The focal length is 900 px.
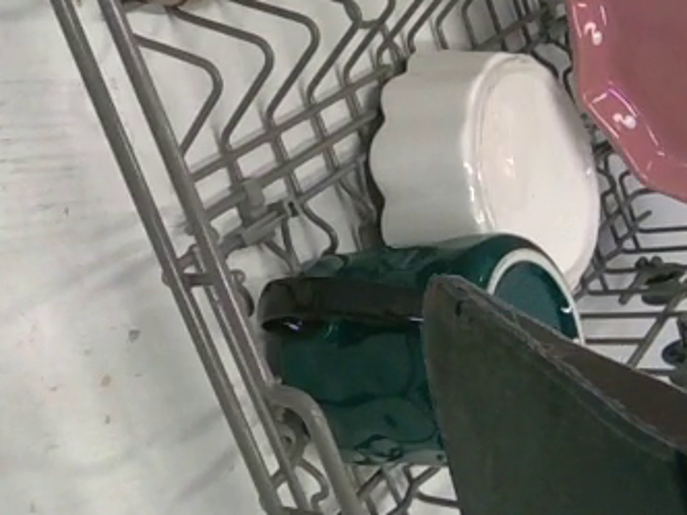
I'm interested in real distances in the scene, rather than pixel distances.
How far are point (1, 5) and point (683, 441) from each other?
26.8 cm

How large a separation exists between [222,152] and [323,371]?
96 mm

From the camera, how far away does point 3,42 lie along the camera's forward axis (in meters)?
0.29

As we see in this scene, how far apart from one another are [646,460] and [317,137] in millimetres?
330

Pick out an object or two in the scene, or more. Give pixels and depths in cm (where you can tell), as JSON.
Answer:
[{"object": "mug", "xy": [361, 323], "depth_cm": 33.1}, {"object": "rack", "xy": [143, 98]}]

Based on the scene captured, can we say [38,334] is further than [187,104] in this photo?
No

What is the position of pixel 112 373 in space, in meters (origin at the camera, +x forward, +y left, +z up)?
(0.314, 0.083, -0.041)

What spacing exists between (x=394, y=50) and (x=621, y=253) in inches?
9.55

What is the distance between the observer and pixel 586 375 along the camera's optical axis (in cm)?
10.5

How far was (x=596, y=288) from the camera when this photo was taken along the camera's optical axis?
1.939ft

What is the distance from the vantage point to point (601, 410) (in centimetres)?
9.4

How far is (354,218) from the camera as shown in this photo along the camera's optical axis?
1.373 feet

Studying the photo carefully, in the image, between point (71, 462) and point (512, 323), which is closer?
point (512, 323)

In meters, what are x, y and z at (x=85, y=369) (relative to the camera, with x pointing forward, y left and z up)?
(0.306, 0.090, -0.039)

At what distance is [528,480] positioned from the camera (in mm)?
110

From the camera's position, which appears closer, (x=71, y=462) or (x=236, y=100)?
(x=71, y=462)

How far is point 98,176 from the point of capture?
31.4 cm

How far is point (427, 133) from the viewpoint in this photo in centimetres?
40.8
